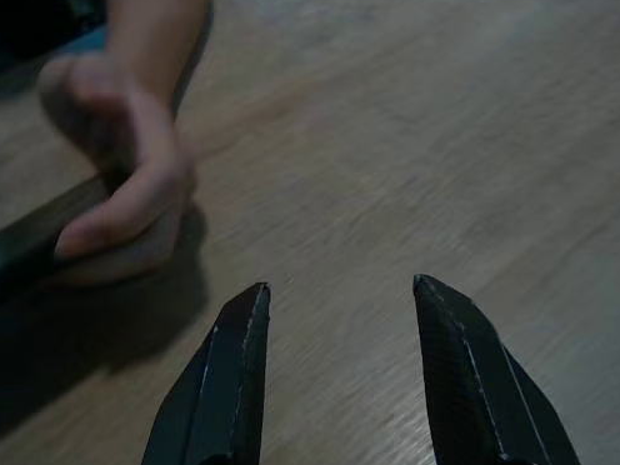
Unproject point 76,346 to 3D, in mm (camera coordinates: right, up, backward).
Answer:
(-112, -55, -242)

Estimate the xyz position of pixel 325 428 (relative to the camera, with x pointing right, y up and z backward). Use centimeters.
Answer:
(0.6, -7.8, -20.4)

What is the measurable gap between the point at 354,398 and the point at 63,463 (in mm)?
125

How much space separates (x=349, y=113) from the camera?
0.328 m

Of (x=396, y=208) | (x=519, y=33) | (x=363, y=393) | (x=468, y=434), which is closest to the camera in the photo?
(x=468, y=434)

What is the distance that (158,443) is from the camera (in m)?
0.069

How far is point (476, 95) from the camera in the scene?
12.64 inches

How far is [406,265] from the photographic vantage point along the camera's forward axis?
0.818ft

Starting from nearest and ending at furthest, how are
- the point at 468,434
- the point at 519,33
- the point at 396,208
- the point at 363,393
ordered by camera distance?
1. the point at 468,434
2. the point at 363,393
3. the point at 396,208
4. the point at 519,33

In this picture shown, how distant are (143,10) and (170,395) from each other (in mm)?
332

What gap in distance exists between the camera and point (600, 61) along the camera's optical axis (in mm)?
324

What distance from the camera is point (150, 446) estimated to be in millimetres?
70

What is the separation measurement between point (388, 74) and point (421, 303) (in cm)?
28.0

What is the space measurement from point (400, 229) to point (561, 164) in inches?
3.76

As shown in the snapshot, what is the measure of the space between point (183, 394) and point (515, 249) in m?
0.209

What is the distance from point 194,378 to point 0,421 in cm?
20.1

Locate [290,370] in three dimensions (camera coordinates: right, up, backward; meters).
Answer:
(-0.008, -0.060, -0.222)

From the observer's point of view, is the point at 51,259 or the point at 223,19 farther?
the point at 223,19

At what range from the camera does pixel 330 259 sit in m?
0.258

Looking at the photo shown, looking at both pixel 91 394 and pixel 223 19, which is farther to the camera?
pixel 223 19

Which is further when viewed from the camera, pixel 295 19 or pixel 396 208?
pixel 295 19

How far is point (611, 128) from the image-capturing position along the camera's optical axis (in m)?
0.286

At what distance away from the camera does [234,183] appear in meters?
0.303
